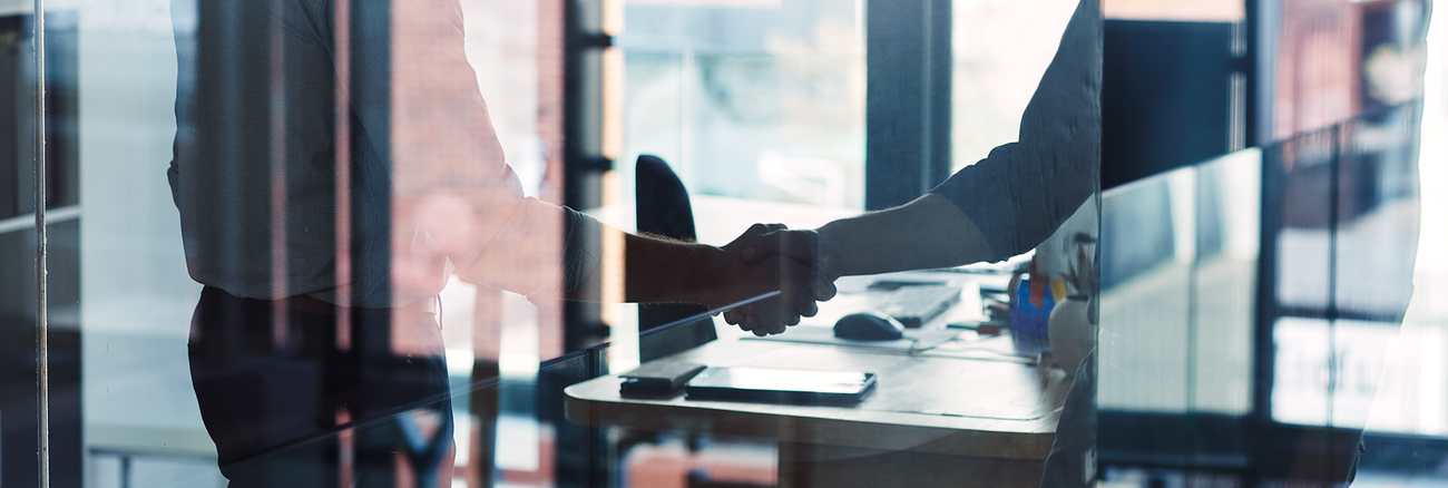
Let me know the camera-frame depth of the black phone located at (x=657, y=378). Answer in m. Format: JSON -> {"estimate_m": 1.57}
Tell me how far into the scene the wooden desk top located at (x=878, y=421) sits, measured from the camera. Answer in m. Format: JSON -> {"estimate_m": 1.49}
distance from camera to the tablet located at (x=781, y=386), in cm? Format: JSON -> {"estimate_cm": 152}
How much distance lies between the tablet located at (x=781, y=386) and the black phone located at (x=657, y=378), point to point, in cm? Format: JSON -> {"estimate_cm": 18}
